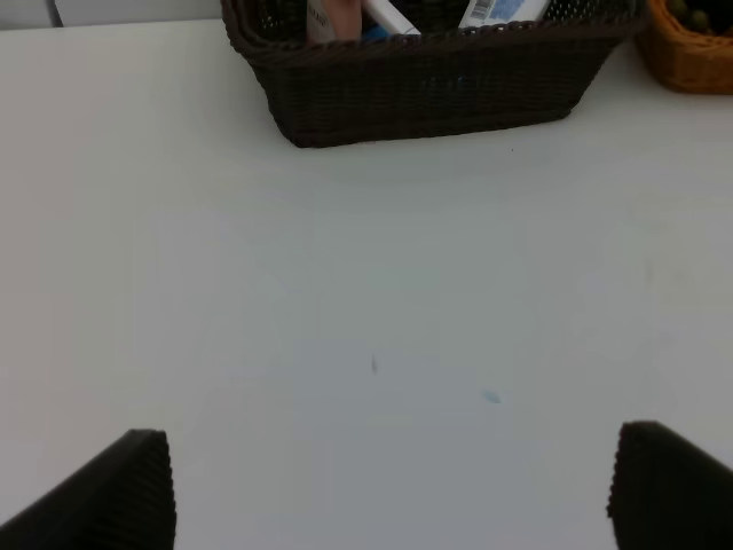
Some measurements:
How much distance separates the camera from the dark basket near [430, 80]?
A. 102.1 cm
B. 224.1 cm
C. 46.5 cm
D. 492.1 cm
C
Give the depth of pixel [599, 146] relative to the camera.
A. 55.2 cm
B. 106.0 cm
A
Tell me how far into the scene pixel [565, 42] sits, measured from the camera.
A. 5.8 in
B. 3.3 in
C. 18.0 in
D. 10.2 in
C
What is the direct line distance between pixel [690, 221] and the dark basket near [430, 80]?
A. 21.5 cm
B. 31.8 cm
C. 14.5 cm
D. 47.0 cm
A
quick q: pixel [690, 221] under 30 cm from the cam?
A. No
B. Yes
A
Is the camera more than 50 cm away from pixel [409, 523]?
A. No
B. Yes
A
